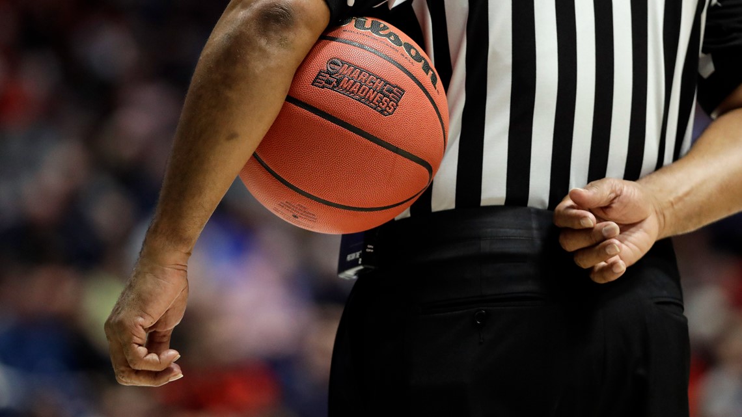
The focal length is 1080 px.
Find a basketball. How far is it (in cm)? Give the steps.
Location: (353, 133)
Opposite edges: (295, 223), (412, 41)
Size in pixels = √((412 − 295)² + (223 − 41)²) = 216 px
True size ≈ 23.9 cm
Depth = focal length × true size / size in pixels = 1080 × 23.9 / 216 = 119.5 cm
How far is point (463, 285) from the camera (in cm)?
120.6
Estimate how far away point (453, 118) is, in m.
1.26
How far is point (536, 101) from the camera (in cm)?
123.2
